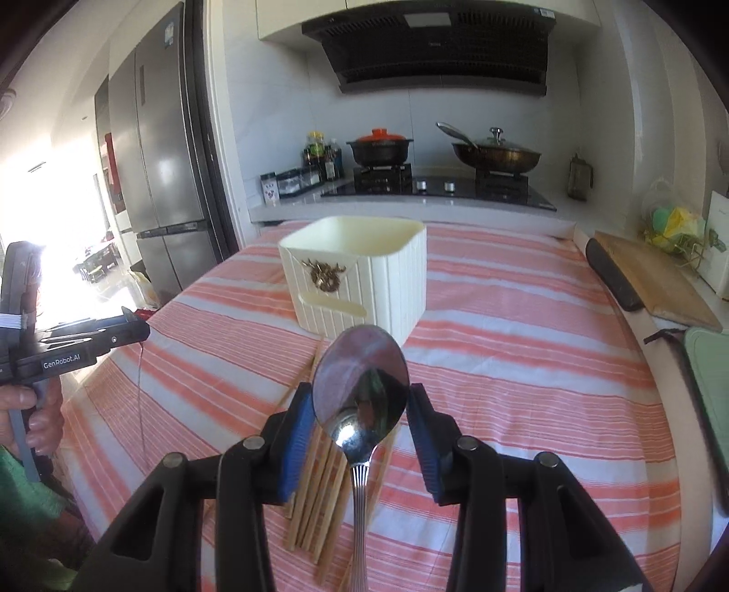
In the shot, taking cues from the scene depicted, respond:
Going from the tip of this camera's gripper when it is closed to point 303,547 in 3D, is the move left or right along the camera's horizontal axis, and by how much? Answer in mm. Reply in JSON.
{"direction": "left", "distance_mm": 44}

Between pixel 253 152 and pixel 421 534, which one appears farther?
pixel 253 152

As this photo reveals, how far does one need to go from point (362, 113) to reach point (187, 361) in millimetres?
1253

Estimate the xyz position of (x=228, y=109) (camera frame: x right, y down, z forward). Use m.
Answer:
(-0.435, -0.677, 0.664)

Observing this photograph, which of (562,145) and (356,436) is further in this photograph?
(562,145)

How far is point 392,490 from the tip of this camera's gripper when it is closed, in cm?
12.9

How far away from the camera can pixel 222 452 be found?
0.232m

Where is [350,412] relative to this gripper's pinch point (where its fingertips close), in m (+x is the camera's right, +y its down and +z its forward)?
(-0.005, 0.003, -0.020)

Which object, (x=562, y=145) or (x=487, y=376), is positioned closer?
(x=487, y=376)

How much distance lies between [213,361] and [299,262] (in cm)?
18.5

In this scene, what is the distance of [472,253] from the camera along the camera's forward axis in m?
0.531

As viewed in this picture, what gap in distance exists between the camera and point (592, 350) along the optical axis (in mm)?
274

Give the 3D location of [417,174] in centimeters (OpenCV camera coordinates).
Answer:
(26.2, -64.2, 115.0)

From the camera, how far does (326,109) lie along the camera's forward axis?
1087mm

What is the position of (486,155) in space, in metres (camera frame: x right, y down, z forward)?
(0.384, -0.481, 0.683)

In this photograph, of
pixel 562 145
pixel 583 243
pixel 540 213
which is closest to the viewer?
pixel 583 243

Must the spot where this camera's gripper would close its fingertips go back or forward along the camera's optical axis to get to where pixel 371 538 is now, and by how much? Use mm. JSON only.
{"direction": "forward", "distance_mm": 33}

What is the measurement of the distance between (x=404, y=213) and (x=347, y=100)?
32.19 inches

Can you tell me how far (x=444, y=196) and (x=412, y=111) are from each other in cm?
60.5

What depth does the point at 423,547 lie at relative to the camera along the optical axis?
0.495 feet

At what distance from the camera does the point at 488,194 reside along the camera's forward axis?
75.4 centimetres

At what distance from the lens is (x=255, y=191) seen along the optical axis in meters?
0.902

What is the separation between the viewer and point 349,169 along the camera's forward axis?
1.234 m

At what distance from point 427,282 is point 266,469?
1.386ft

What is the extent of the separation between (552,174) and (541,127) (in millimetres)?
216

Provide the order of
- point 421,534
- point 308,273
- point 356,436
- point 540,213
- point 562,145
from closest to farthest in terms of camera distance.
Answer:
point 356,436
point 421,534
point 308,273
point 540,213
point 562,145

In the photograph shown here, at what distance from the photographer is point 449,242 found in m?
0.581
